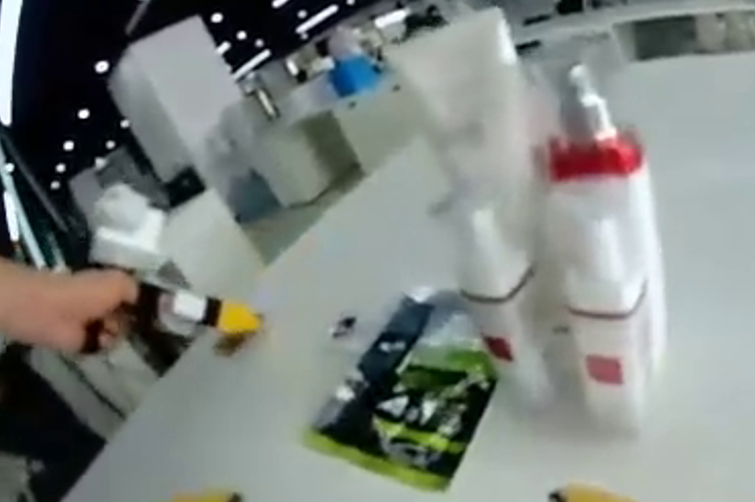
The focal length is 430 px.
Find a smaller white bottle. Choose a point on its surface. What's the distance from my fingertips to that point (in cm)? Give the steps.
Where the fingertips would meet: pixel (432, 482), depth ≈ 12.8 cm
Smaller white bottle: pixel (494, 270), depth ≈ 16.8 cm
Ahead = object depth - fingertip depth = 16.8 - 12.8 = 4.0 cm
Right of the fingertips ≈ 2.8 cm
Down from the fingertips ≈ -7.0 cm
Straight-line distance = sqrt(ahead^2 + right^2 + down^2) = sqrt(4.0^2 + 2.8^2 + (-7.0)^2) = 8.5 cm
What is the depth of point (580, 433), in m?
0.20
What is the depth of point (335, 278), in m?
0.47
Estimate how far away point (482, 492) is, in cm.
19.7
